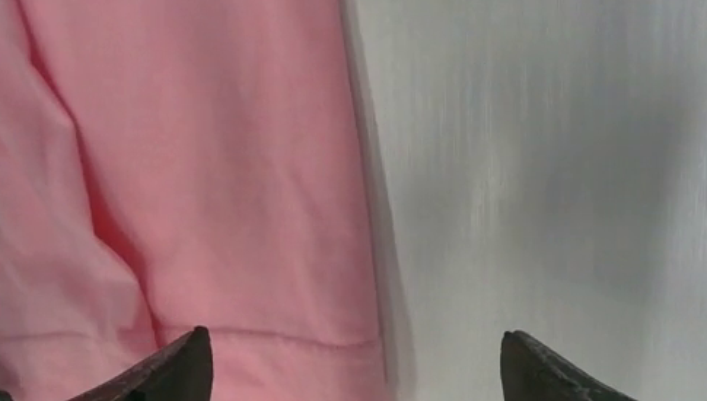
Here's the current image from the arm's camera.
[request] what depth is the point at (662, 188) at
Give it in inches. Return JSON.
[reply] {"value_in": 5.8}
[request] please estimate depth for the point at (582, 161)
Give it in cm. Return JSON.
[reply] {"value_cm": 15.3}
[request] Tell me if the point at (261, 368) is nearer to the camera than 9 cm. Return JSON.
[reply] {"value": false}
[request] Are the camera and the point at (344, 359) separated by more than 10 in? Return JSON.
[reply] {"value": false}
